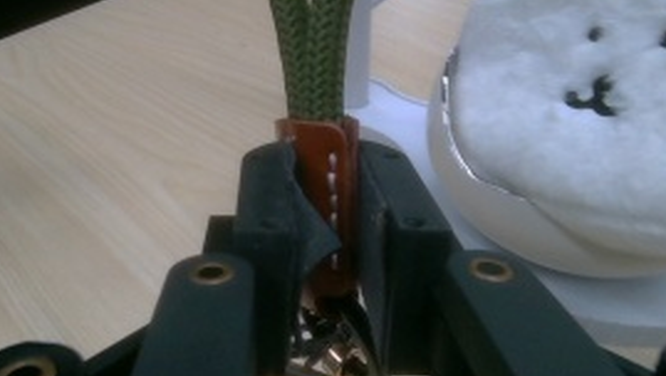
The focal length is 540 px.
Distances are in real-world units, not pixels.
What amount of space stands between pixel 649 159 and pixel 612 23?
6.0 centimetres

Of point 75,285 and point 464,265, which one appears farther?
point 75,285

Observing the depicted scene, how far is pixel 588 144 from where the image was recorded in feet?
0.639

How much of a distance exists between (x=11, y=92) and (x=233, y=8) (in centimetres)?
21.9

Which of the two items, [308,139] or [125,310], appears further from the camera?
[125,310]

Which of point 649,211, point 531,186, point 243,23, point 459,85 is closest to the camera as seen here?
point 649,211

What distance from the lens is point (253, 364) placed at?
0.202 feet

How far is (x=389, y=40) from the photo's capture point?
46.0 cm

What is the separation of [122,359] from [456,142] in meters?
0.195

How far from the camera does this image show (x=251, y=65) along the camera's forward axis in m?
0.429

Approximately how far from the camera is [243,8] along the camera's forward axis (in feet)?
1.665

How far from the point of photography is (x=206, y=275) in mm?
71

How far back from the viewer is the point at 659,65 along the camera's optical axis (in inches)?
7.53

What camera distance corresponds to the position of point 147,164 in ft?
1.094

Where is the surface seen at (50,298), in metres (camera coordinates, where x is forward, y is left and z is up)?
(0.257, 0.141, -0.055)

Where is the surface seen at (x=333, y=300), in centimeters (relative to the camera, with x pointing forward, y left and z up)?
(9.5, 0.0, -1.9)

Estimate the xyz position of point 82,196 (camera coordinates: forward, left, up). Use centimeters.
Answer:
(31.0, 15.1, -0.6)

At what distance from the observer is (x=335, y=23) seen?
0.081m

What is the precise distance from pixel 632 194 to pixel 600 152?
0.75 inches

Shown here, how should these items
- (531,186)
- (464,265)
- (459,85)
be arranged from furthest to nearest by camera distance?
(459,85), (531,186), (464,265)

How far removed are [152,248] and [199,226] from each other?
2.8 centimetres

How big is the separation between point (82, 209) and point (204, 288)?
0.271 metres

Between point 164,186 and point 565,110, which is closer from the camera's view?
point 565,110
